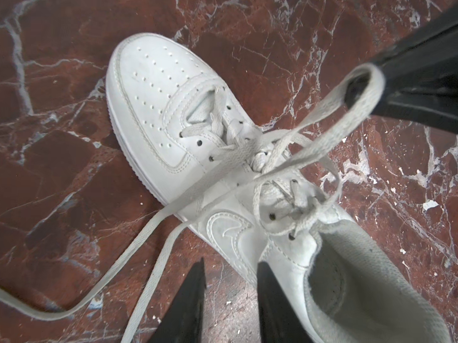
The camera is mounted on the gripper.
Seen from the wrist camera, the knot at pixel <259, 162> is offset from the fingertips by 1.9 centimetres to the right.
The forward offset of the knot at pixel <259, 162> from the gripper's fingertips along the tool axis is 5.0 centimetres.
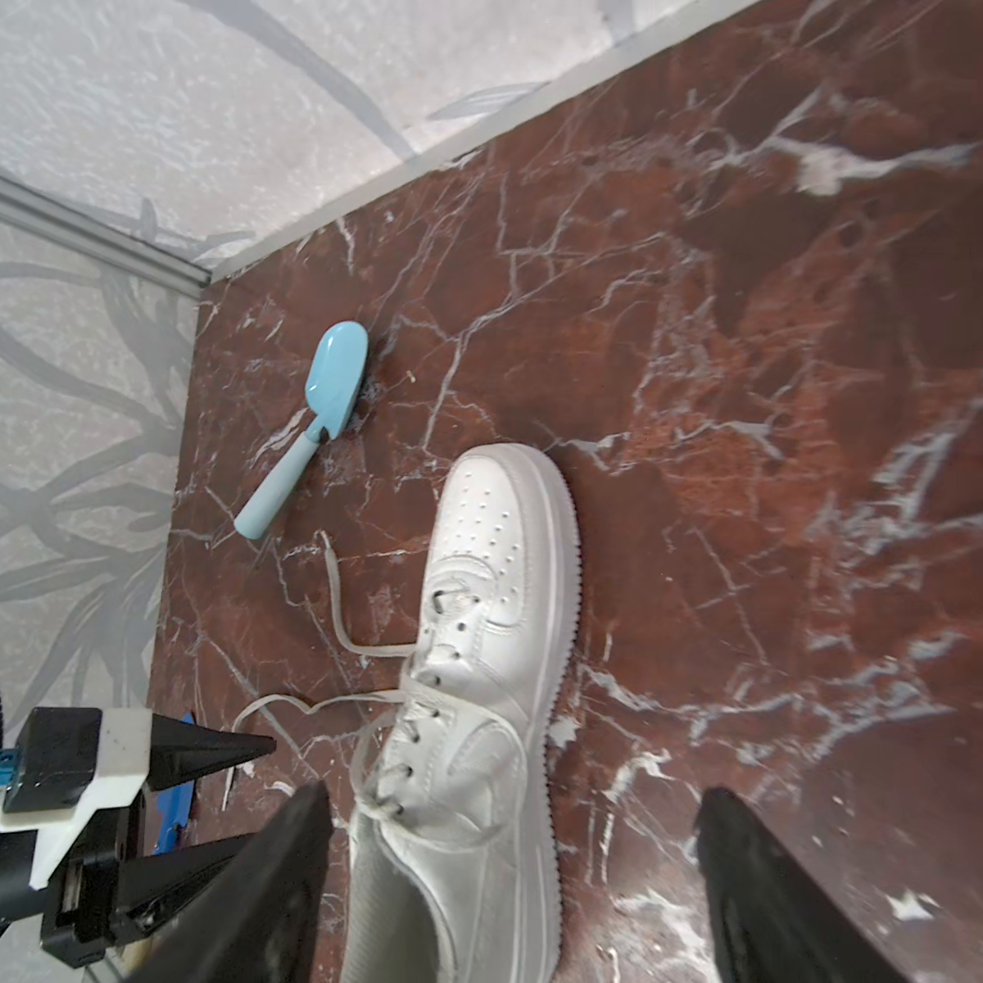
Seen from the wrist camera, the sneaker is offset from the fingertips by 0.6 centimetres to the left.
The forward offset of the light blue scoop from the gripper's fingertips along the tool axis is 39.3 centimetres.
